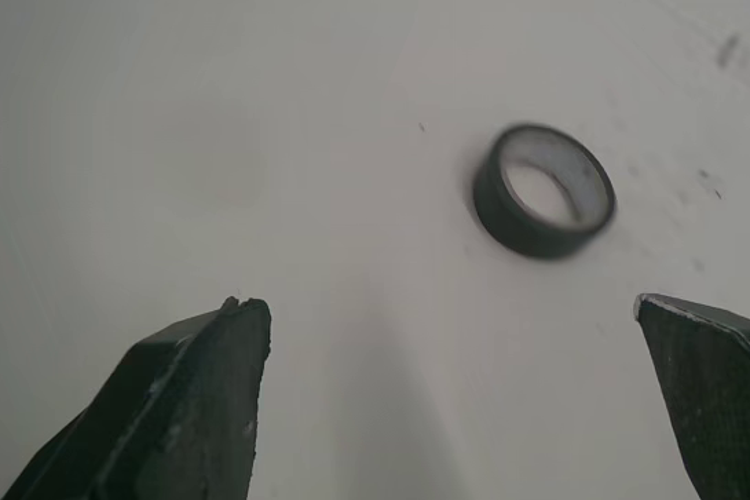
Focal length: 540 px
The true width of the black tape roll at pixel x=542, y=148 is 4.5cm.
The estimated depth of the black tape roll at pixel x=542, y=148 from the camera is 19.8cm.
